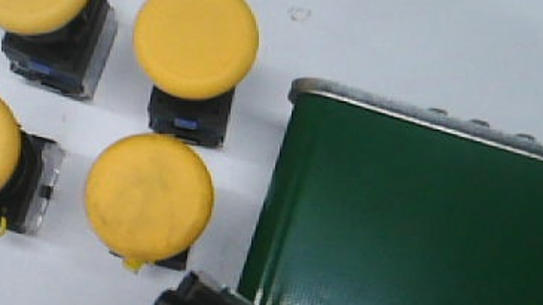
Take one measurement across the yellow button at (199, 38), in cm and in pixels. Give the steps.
Real size: about 3.7 cm
Endpoints: (134, 38), (258, 38)
Size in pixels = 258 - 134 = 124 px
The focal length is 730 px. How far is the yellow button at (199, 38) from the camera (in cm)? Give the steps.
Distance from the camera = focal length * real size / size in pixels = 730 * 3.7 / 124 = 21.8 cm
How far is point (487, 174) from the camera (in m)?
0.22
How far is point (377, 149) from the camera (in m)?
0.22
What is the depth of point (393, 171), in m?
0.22
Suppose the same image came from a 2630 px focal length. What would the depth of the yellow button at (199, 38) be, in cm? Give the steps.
Distance from the camera = focal length * real size / size in pixels = 2630 * 3.7 / 124 = 78.5 cm
